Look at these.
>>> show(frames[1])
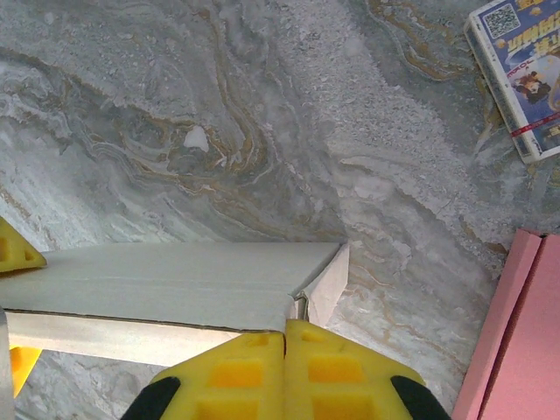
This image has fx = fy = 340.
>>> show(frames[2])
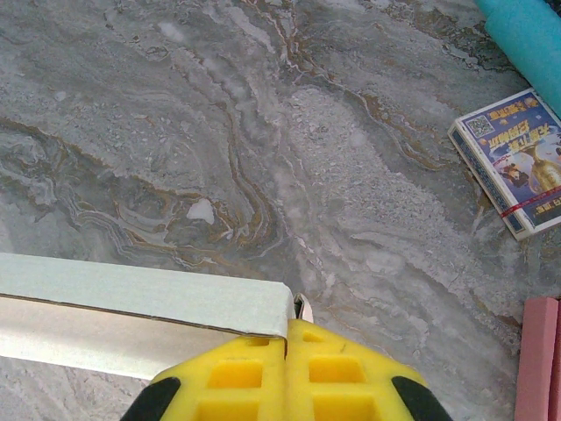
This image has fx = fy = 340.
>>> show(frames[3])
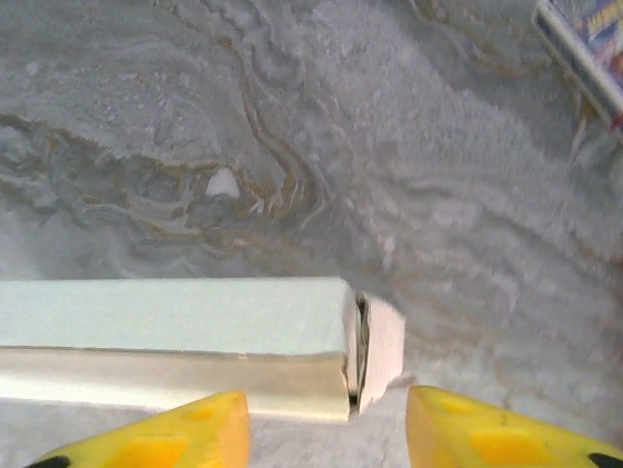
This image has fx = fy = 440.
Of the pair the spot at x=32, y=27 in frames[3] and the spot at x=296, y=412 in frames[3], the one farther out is the spot at x=32, y=27 in frames[3].
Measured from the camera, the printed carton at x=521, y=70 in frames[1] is 17.8 cm away.
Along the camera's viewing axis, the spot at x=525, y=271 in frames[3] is 20.8 cm out.
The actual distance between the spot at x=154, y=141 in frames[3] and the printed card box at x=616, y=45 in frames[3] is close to 25.4 cm.
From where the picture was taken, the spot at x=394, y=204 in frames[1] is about 21.9 cm away.
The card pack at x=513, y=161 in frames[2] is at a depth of 21.8 cm.
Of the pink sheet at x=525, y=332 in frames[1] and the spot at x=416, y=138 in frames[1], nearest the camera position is the pink sheet at x=525, y=332 in frames[1].
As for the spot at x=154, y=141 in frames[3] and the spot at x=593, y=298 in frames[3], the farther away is the spot at x=154, y=141 in frames[3].
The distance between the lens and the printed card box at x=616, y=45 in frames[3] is 19.4 cm.
